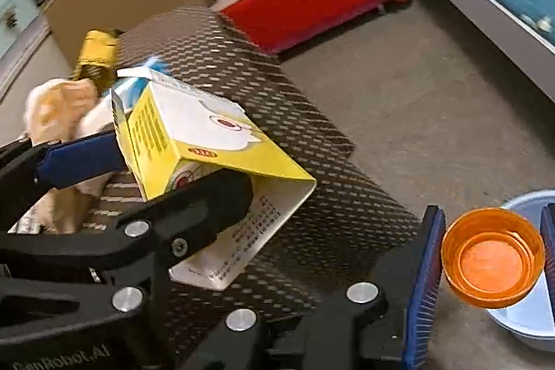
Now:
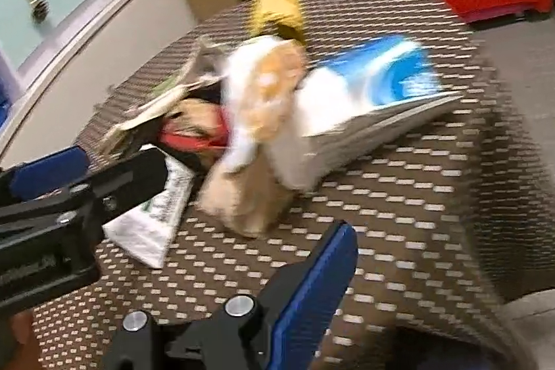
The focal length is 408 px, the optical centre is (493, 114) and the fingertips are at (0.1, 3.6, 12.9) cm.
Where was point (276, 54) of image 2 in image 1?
[56, 89]
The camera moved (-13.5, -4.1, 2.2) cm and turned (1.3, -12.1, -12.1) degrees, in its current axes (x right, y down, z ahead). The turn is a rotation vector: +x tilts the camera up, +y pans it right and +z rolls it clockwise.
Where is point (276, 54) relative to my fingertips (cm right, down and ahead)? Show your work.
In image 1: (56, 89)
Lens distortion: too large to triangulate
Depth by eye ≈ 18.6 cm
Right of the camera ≈ -11.1 cm
Down from the camera ≈ -3.1 cm
Offset = (right, down, depth) - fingertips = (-11.1, -3.1, 18.6) - (0.1, 3.6, 12.9) = (-11.2, -6.7, 5.7) cm
Between the fingers? no
